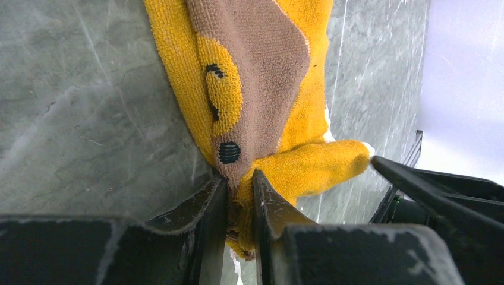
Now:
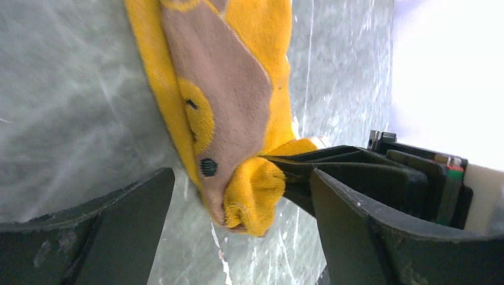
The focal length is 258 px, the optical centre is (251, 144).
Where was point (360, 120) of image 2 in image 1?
[389, 108]
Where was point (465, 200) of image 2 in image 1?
moved
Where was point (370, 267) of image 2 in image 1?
on the gripper
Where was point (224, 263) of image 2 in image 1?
[236, 262]
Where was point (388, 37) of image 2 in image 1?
[425, 17]
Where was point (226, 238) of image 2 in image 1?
hidden
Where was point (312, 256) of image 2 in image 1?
hidden
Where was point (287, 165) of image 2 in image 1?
moved
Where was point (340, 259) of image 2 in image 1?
on the gripper
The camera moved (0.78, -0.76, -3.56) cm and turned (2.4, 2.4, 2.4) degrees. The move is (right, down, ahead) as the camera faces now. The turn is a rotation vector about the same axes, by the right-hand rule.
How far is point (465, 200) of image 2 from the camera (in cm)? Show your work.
In image 1: it moved, so can't triangulate
Depth ≈ 12.2 cm
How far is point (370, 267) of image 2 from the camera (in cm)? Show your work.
In image 1: it moves with the camera, so can't triangulate
Depth ≈ 7.5 cm
